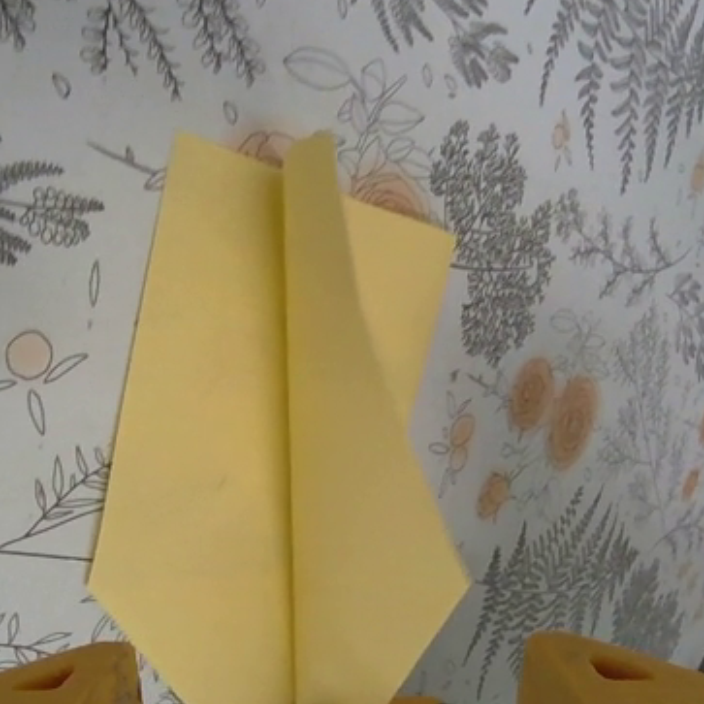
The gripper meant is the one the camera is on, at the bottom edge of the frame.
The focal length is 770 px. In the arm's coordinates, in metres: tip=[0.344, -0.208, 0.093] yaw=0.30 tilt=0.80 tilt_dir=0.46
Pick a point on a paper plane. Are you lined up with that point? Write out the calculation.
Paper plane: at (286, 487)
Where the gripper would land, going straight down: (30, 479)
Offset right in the picture ~ 0.066 m
Offset up in the picture ~ -0.026 m
Picture right, in the arm's axes = (cos(yaw), sin(yaw)) = (cos(0.30), sin(0.30)) = (0.955, 0.296)
Picture up, in the arm's axes = (-sin(yaw), cos(yaw)) = (-0.296, 0.955)
Move = offset right * picture right + offset up * picture up = 0.066 * (0.955, 0.296) + (-0.026) * (-0.296, 0.955) = (0.071, -0.005) m
Target = tip + move = (0.344, -0.208) + (0.071, -0.005) = (0.415, -0.213) m
Distance to move = sqrt(0.071**2 + (-0.005)**2) = 0.071 m
Lined up (within 0.02 m)? 0.071 >= 0.02, so no
